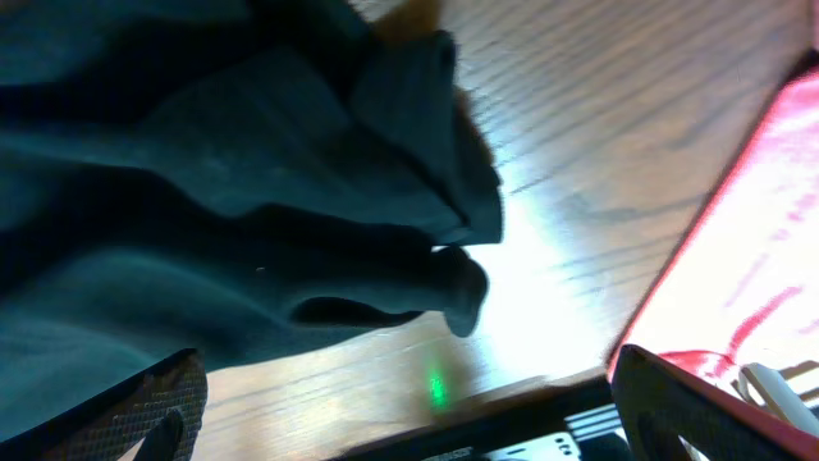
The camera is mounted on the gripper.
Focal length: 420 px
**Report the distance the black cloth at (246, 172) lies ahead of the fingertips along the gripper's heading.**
5.5 cm

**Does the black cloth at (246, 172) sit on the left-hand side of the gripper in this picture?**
yep

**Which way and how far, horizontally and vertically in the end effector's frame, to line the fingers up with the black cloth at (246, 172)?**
left by 5.1 cm and up by 3.3 cm

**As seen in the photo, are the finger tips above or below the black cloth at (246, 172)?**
below

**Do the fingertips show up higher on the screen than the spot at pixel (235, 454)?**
yep

